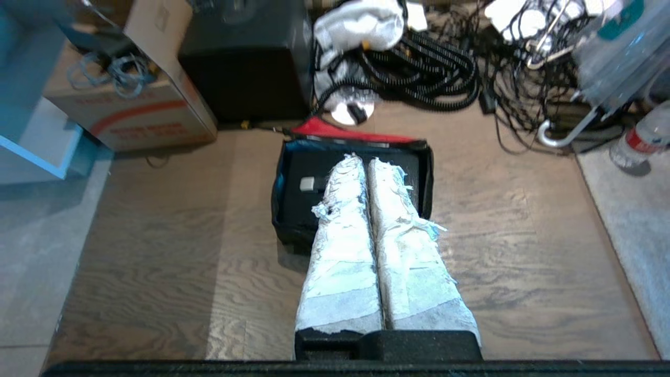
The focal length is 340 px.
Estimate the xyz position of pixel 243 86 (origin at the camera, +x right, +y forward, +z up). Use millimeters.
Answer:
(-223, 802, 250)

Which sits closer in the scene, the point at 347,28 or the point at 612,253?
the point at 612,253

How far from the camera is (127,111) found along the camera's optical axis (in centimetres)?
79.3

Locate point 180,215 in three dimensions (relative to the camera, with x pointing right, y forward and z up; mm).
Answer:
(-390, 838, -62)

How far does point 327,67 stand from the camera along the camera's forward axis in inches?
35.97

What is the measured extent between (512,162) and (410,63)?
1.174 feet

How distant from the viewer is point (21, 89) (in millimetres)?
940

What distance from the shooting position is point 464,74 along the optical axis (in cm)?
87.6

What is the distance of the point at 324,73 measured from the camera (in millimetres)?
914

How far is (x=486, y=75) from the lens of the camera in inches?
35.18

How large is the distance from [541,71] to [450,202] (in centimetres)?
42.2

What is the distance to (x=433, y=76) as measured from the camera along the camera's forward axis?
0.880m

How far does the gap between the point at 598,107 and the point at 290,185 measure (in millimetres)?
631

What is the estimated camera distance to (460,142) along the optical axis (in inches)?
32.74

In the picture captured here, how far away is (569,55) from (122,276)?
1.201m

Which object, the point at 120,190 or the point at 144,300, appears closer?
the point at 144,300

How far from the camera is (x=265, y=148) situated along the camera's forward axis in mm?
897

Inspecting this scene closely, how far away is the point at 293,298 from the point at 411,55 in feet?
2.287

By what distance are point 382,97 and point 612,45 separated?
1.600 ft

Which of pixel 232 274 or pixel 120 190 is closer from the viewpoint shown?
pixel 232 274

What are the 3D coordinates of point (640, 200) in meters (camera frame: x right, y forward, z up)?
(0.650, 0.713, -0.019)
